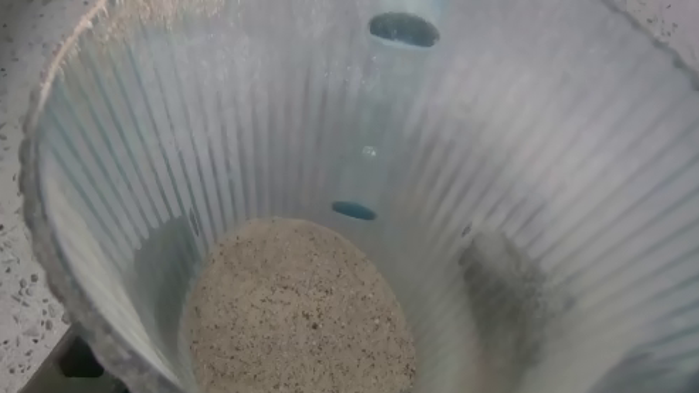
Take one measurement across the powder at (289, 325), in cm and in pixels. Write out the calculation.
Actual size ≈ 7.9 cm
Edge pixels: (196, 283), (411, 382)
Size in the image = √((411 − 196)² + (382 − 283)²) = 237 px
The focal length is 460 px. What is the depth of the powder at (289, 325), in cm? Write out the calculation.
Distance from the camera = focal length × actual size / size in the image = 460 × 7.9 / 237 = 15.3 cm
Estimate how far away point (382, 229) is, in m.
0.157
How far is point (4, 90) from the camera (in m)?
0.186
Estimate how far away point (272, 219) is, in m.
0.166
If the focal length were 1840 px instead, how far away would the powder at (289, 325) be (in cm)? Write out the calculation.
Distance from the camera = focal length × actual size / size in the image = 1840 × 7.9 / 237 = 61.3 cm
